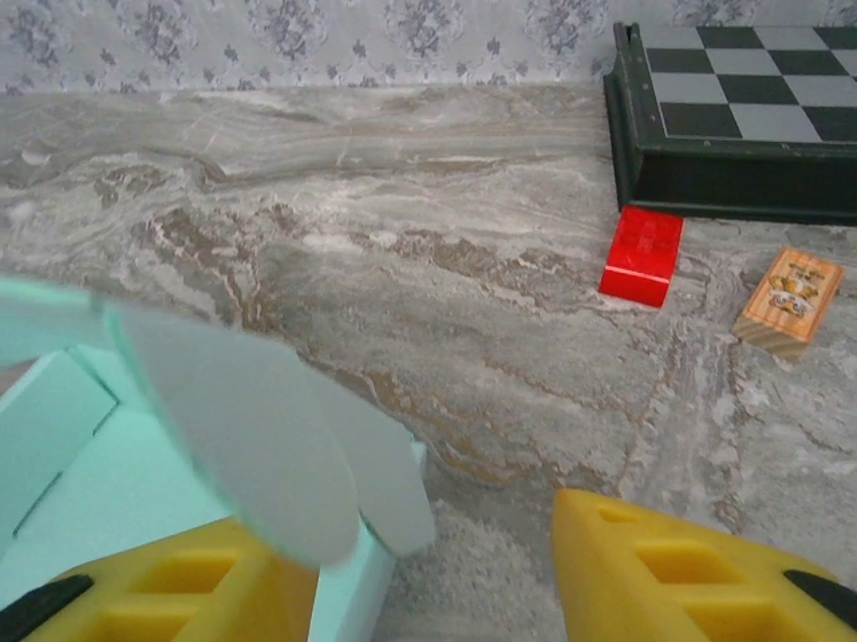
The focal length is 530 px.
Question: If the small wooden block at pixel column 784, row 313 tows the red block at pixel column 644, row 250 behind it, which way is the pair heading in the image, right or left?
Answer: right

Question: Which side of centre would the red block at pixel column 644, row 250 appear on in a copy of this photo wrongly mirrored left-to-right once, left or right?
Answer: left

